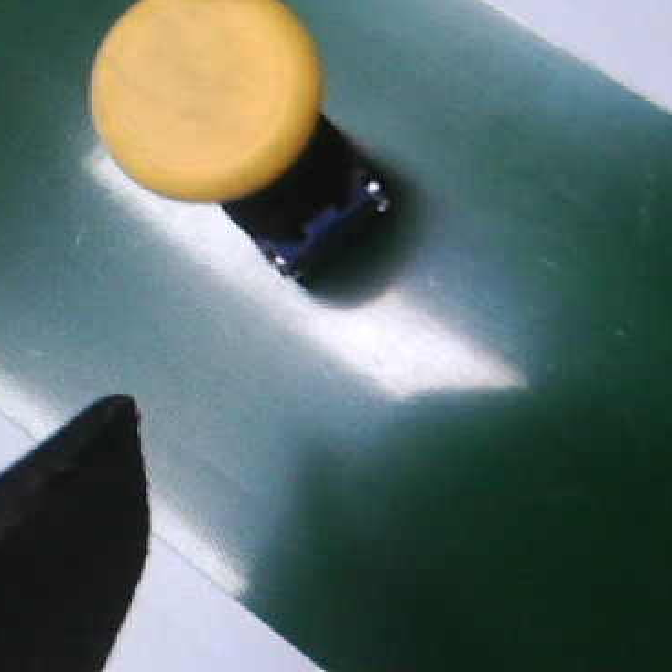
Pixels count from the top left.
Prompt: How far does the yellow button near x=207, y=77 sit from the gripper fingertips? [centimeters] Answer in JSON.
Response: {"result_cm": 7}

